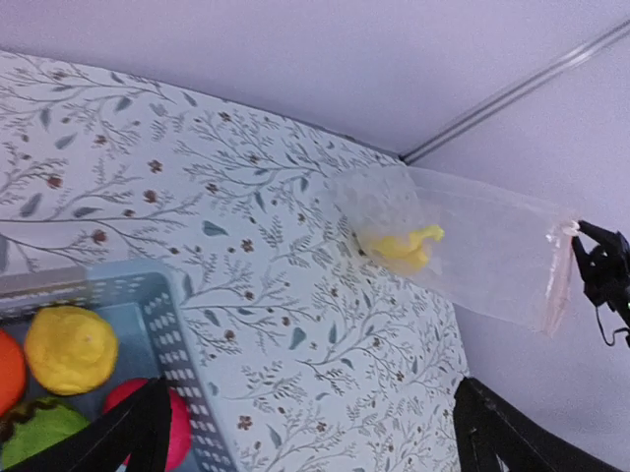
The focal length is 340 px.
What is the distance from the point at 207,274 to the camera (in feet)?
1.124

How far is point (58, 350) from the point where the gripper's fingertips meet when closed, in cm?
18.0

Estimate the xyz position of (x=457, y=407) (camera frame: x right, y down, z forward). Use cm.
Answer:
(4.7, 5.6, 9.1)

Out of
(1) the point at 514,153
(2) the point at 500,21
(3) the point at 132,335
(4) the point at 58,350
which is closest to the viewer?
(4) the point at 58,350

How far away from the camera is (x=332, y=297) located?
1.485 feet

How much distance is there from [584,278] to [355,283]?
12.89 inches

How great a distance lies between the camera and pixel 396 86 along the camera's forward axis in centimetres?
55.8

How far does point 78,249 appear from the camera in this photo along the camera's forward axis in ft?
0.846

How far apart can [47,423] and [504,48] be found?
78.5cm

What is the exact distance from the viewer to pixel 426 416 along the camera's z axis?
488 millimetres

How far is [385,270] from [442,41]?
1.317ft

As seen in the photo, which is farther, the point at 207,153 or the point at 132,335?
the point at 207,153

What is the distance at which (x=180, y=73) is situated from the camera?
40.4 cm

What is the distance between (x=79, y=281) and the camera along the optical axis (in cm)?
18.4

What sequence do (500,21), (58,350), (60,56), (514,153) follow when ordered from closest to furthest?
(58,350)
(60,56)
(500,21)
(514,153)

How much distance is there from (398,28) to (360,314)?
42.8 cm

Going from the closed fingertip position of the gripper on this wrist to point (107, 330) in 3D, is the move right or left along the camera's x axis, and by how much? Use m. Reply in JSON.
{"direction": "left", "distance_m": 0.137}

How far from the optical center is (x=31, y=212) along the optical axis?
9.25 inches

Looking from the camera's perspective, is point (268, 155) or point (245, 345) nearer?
point (245, 345)

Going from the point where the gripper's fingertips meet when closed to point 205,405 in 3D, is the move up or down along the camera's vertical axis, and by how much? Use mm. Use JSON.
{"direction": "down", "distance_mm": 74}

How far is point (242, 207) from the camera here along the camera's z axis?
408mm

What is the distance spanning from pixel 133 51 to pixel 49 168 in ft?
0.619

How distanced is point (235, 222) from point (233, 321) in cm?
11.8

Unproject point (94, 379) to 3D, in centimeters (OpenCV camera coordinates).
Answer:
(-15.4, 10.4, 18.8)

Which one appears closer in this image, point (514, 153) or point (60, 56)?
point (60, 56)

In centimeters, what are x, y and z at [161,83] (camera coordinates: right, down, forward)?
(-20.2, -20.1, 39.3)

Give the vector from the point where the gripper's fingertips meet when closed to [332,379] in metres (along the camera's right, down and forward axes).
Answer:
(0.025, 0.134, 0.302)
